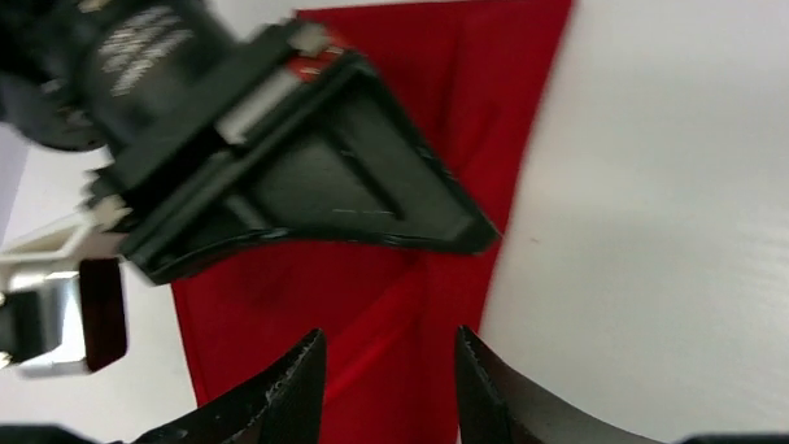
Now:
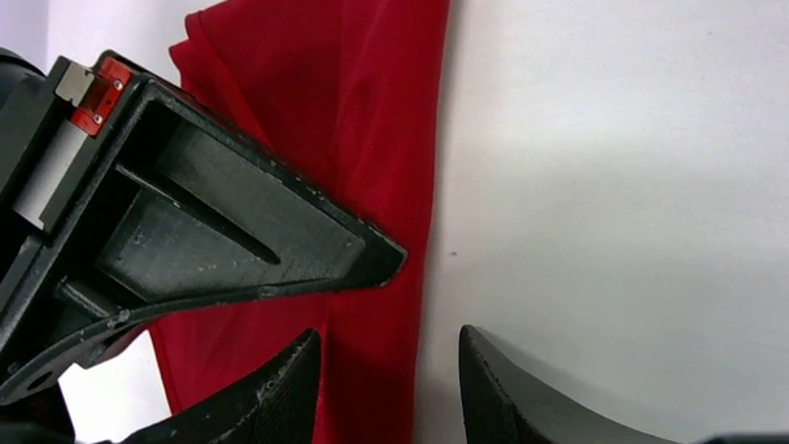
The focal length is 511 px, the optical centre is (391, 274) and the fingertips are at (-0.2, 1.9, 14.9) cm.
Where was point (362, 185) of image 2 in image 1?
[473, 177]
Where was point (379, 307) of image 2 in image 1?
[466, 275]
